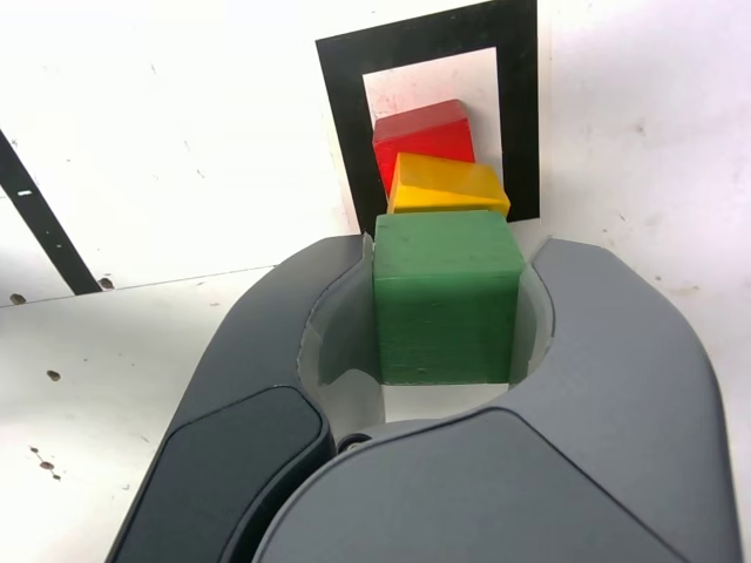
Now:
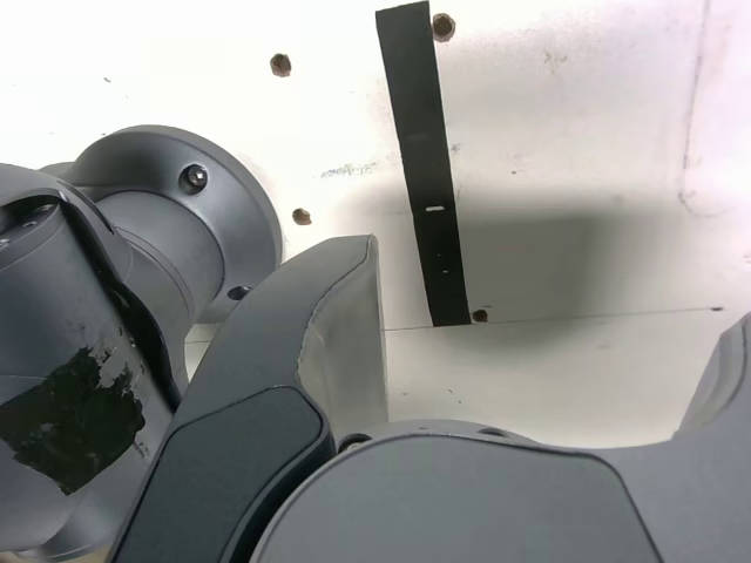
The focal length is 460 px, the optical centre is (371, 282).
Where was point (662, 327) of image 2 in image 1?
[246, 285]
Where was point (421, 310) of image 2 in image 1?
[58, 281]
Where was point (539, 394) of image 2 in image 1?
[188, 351]
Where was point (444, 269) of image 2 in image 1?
[57, 244]
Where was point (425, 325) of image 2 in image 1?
[68, 294]
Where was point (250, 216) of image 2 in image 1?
out of view
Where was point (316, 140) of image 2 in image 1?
out of view
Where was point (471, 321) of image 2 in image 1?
[101, 289]
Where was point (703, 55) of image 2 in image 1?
[152, 67]
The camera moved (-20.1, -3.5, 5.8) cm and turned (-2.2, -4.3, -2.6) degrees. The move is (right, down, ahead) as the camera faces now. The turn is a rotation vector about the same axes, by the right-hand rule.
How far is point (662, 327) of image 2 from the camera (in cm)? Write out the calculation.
Same point in image 1: (246, 285)
Lens distortion: small
Without the rotation = (246, 285) rotated by (2.2, 4.3, 2.6) degrees = (283, 263)
Shift in x = 283 - 662 = -379 px
Pixels from centre = 283 - 371 = -88 px
Depth = (focal length · move right - pixels from centre · move ahead) / shift = (460 · (-20.1) - (-88) · 5.8) / (-379) = (-9246 - (-510.4)) / (-379) = -8735.6 / (-379) = 23.0 cm
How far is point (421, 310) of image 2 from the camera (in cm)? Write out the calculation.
Same point in image 1: (58, 281)
Lens distortion: small
Without the rotation = (58, 281) rotated by (2.2, 4.3, 2.6) degrees = (106, 251)
Shift in x = 106 - 421 = -315 px
Pixels from centre = 106 - 371 = -265 px
Depth = (focal length · move right - pixels from centre · move ahead) / shift = (460 · (-20.1) - (-265) · 5.8) / (-315) = (-9246 - (-1537)) / (-315) = -7709 / (-315) = 24.5 cm
